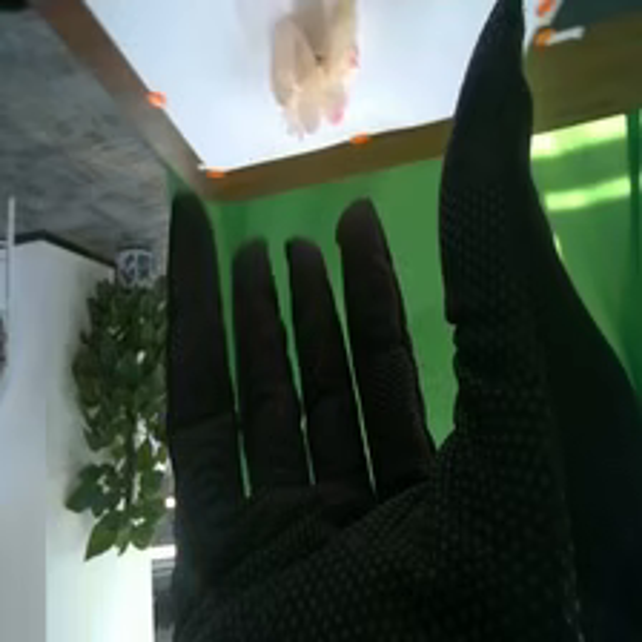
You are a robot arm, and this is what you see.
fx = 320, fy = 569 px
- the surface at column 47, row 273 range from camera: 2348 mm.
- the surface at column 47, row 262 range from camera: 2355 mm.
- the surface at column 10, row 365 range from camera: 2143 mm.
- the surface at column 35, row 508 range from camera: 2152 mm.
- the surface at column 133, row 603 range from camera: 2627 mm.
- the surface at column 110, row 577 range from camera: 2486 mm.
